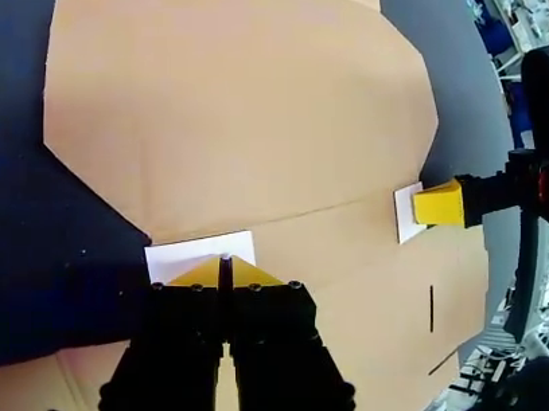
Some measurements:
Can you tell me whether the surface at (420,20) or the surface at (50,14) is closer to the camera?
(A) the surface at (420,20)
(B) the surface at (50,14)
B
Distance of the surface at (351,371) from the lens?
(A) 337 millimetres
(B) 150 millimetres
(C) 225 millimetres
B
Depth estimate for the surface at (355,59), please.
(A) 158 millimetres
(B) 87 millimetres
A
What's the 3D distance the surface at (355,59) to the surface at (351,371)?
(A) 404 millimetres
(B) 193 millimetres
B
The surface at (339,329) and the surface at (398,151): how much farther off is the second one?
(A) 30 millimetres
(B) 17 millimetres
A
